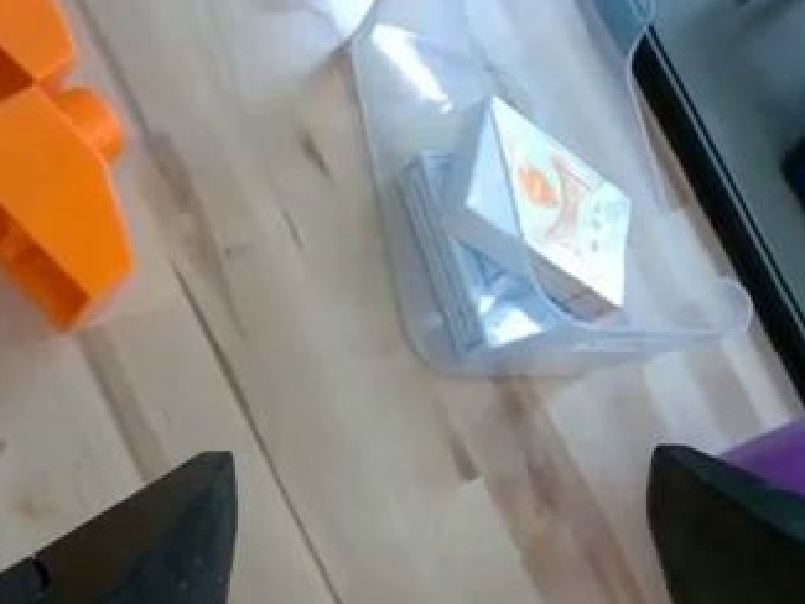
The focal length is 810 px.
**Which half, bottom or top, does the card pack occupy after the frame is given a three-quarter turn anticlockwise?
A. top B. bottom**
B

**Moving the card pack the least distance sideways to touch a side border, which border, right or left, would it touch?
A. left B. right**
B

